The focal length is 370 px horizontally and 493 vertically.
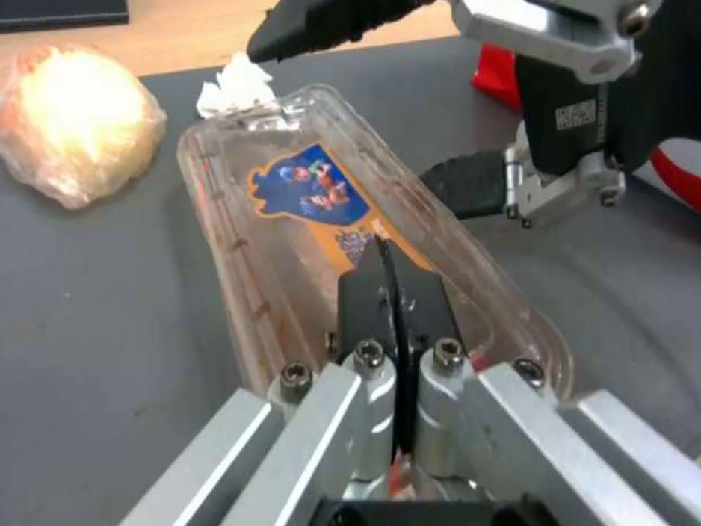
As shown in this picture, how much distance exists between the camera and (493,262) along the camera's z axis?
0.684ft

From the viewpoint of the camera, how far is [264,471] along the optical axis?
0.066 metres

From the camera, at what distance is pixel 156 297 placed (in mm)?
181

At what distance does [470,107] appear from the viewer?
339 millimetres

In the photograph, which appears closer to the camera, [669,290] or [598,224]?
[669,290]

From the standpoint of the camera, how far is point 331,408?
78mm

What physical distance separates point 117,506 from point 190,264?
0.095m

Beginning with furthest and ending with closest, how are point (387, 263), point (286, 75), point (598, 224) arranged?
1. point (286, 75)
2. point (598, 224)
3. point (387, 263)

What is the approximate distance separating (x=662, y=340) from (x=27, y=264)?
327mm

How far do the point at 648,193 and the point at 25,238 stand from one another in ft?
1.318

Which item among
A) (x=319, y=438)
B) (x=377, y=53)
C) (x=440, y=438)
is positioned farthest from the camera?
(x=377, y=53)

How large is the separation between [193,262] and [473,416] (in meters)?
0.162

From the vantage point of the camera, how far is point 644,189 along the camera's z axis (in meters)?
0.266

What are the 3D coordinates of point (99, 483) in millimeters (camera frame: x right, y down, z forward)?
(-90, 59, 129)

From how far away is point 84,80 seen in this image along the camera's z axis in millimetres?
205

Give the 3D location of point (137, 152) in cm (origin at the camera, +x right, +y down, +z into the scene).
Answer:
(-13.1, -5.1, 22.4)

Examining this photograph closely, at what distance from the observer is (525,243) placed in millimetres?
221

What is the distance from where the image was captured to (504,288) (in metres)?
0.203

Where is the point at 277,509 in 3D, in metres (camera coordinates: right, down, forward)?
(-0.012, 0.031, 0.060)

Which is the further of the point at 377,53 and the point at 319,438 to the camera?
the point at 377,53

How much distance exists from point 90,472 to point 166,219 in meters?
0.116

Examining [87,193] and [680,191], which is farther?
[680,191]

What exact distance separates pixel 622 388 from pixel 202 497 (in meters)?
0.180
